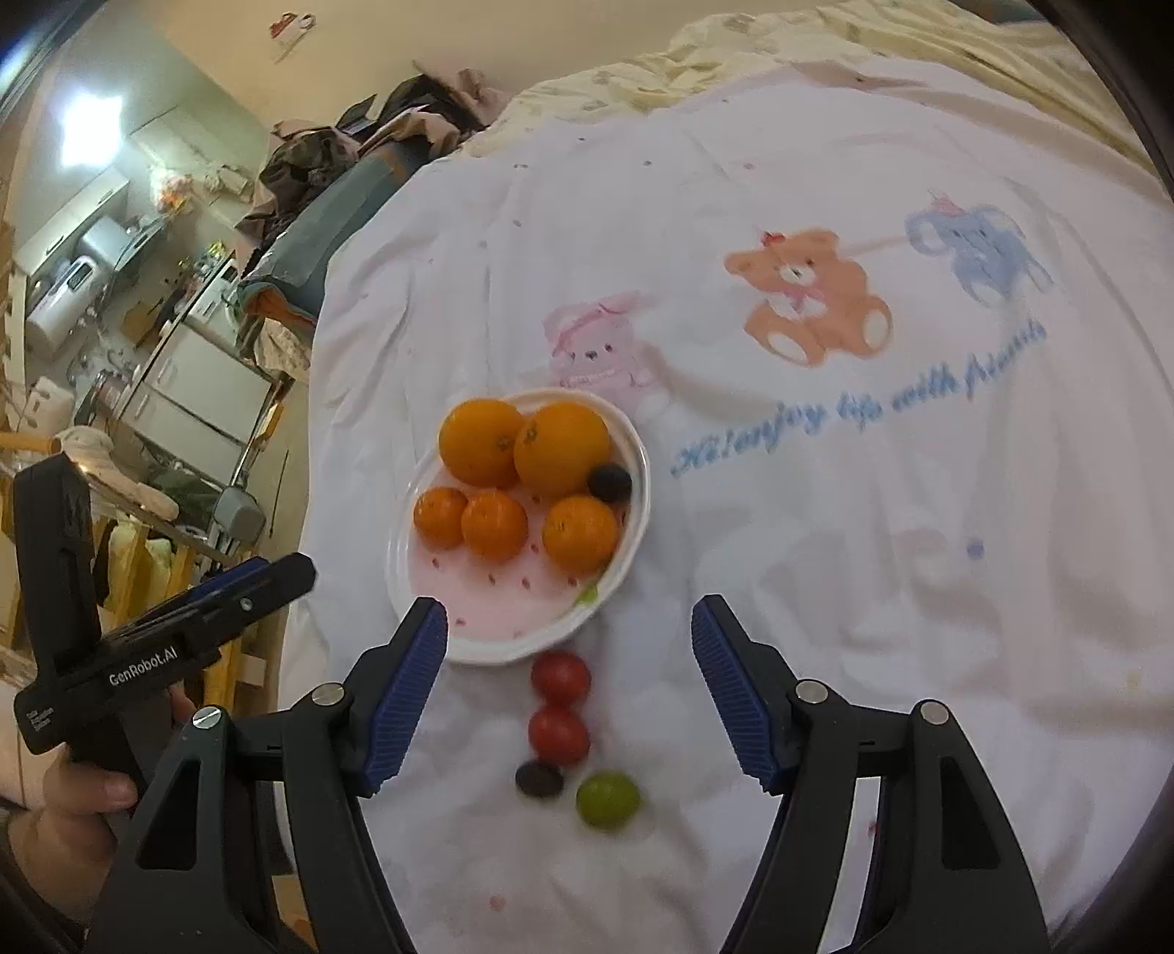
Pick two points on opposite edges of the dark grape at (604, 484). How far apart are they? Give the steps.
Physical size ≈ 2.6 cm
Endpoints: (586, 484), (632, 484)
Size in the image = 632 - 586 = 46 px
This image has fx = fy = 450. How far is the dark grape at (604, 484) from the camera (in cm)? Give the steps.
Depth = focal length × physical size / size in the image = 450 × 2.6 / 46 = 25.4 cm
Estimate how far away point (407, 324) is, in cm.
48.6
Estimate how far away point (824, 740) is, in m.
0.060
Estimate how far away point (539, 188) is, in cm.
47.4
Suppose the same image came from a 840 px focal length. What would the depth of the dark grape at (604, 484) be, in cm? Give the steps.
Depth = focal length × physical size / size in the image = 840 × 2.6 / 46 = 47.5 cm
